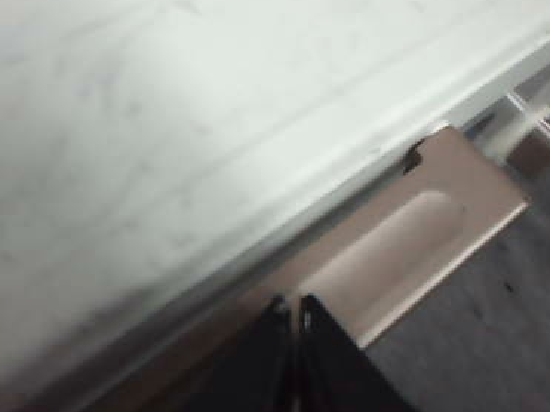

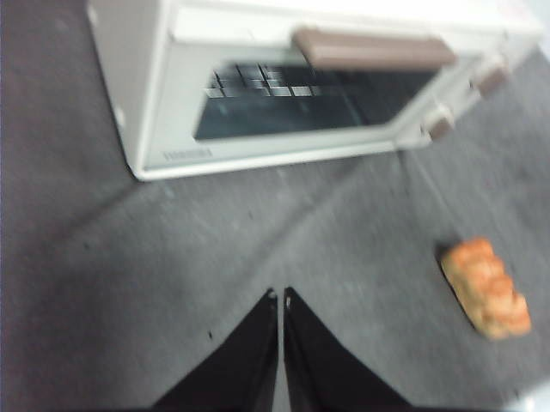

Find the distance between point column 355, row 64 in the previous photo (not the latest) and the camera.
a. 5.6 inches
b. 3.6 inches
a
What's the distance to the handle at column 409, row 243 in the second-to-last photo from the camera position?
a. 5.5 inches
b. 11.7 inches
a
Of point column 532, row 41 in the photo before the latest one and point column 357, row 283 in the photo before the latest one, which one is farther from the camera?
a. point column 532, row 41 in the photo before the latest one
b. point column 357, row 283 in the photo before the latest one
a
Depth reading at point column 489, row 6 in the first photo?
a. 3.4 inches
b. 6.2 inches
b
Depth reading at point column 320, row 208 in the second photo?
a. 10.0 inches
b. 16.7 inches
b
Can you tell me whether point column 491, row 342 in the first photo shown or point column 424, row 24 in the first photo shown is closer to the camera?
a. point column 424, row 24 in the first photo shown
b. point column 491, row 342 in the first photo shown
a
